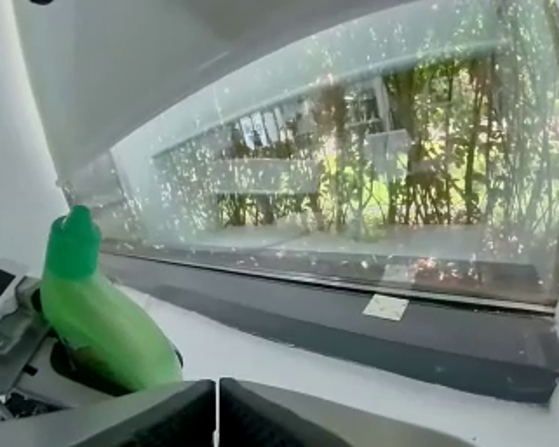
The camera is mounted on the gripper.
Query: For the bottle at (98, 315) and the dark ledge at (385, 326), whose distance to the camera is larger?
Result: The dark ledge
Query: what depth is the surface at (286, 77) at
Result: 37.2 centimetres
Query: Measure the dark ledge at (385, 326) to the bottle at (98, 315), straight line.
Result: 24.7 centimetres
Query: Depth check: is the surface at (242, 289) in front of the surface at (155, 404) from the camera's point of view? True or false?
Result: False
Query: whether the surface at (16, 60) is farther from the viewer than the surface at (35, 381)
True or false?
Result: True
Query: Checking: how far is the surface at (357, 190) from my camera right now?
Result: 39.5 centimetres
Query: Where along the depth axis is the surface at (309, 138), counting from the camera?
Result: 39.8 centimetres
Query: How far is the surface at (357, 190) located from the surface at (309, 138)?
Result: 10.5 centimetres
